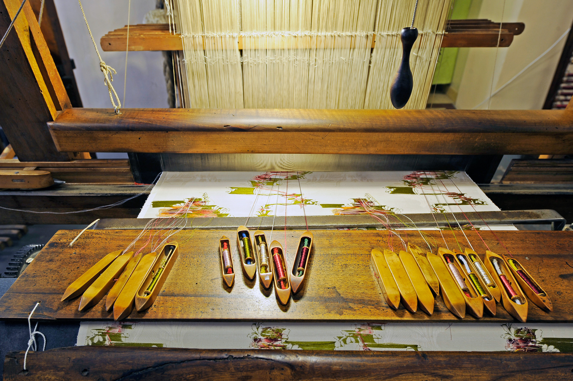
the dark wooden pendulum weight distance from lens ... 54.9 centimetres
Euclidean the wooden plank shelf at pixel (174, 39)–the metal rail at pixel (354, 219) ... 51.8 centimetres
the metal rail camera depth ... 65.6 centimetres
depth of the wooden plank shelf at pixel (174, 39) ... 77.0 centimetres
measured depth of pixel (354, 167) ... 79.9 centimetres
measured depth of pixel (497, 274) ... 52.5 centimetres
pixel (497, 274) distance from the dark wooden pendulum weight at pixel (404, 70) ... 32.1 centimetres
